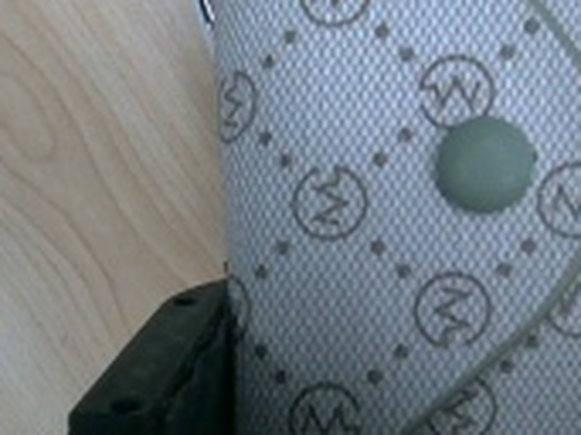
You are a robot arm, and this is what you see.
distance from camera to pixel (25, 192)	206 millimeters
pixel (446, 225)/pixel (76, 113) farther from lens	pixel (76, 113)
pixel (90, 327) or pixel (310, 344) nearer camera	pixel (310, 344)
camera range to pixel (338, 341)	83 millimeters
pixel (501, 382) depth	80 millimeters
